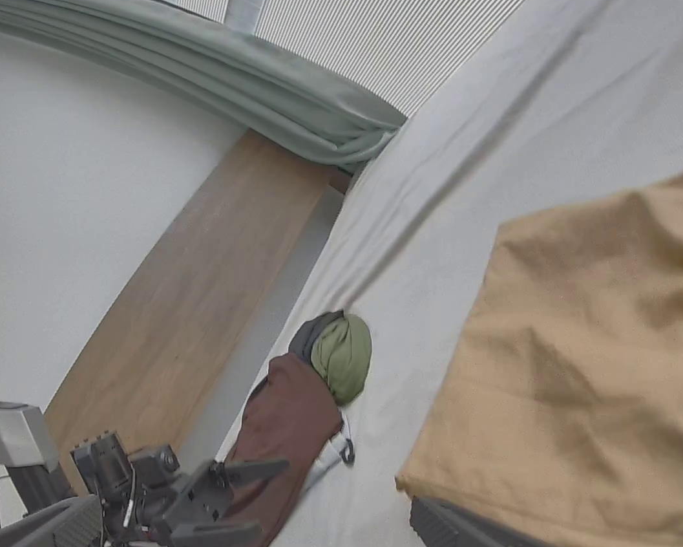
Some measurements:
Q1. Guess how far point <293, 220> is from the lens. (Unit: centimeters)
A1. 120.6 cm

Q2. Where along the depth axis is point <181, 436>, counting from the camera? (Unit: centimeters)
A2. 76.7 cm

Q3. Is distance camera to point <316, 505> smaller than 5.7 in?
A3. no

